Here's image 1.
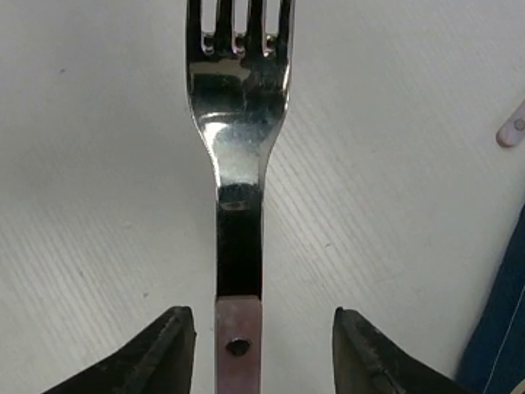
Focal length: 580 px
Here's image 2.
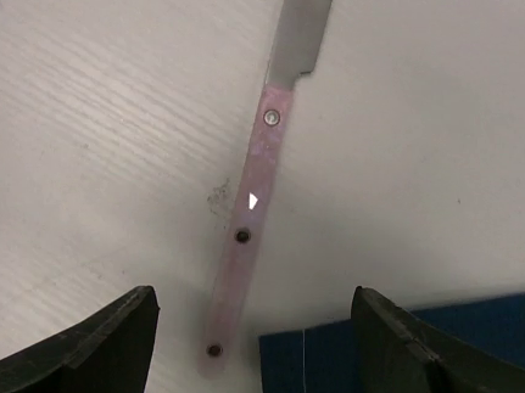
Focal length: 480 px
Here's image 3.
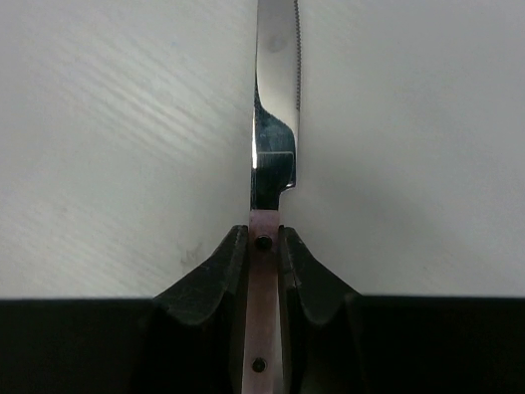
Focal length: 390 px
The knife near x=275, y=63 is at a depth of 5.7 inches.
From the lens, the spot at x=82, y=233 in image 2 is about 7.2 inches away.
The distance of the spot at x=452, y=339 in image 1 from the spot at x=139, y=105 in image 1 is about 8.1 inches.
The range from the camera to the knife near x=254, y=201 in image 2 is 7.3 inches.
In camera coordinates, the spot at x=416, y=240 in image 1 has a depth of 11.9 inches.
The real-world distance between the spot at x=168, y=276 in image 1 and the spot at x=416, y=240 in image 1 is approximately 5.2 inches.
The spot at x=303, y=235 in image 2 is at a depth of 7.5 inches.
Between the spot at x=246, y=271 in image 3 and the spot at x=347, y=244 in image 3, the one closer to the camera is the spot at x=246, y=271 in image 3.
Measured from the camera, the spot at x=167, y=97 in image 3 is 6.0 inches away.
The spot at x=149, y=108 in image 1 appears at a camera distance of 12.3 inches.
